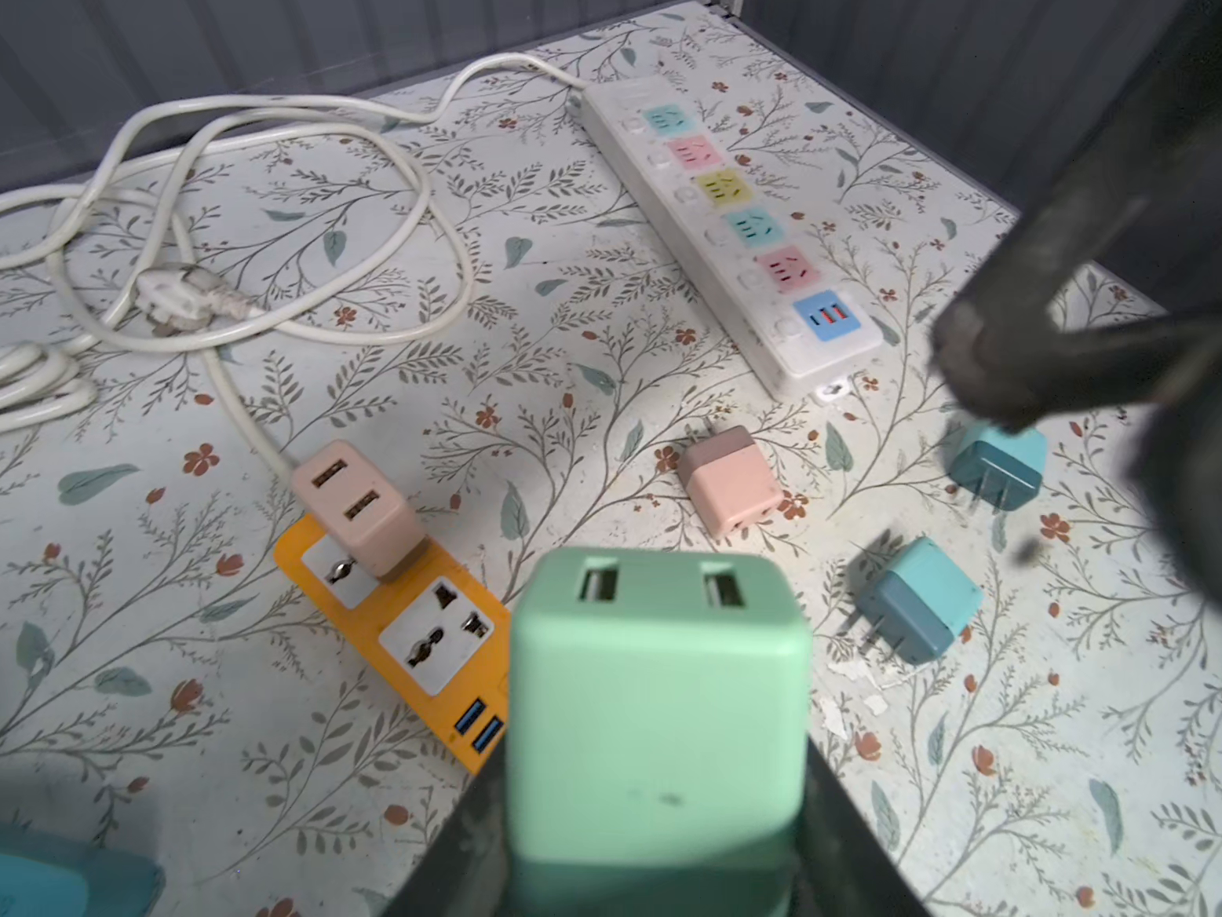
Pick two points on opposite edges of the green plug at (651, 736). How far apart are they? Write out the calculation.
True size ≈ 3.9 cm
Opposite edges: (507, 729), (806, 744)
Size in pixels = √((806 - 507)² + (744 - 729)²) = 299 px
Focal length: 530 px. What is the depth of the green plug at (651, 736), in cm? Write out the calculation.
Depth = focal length × true size / size in pixels = 530 × 3.9 / 299 = 6.9 cm
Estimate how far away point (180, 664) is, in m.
0.228
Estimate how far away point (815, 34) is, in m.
0.609
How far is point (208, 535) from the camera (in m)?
0.255
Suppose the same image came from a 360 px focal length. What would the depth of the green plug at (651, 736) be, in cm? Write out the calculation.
Depth = focal length × true size / size in pixels = 360 × 3.9 / 299 = 4.7 cm
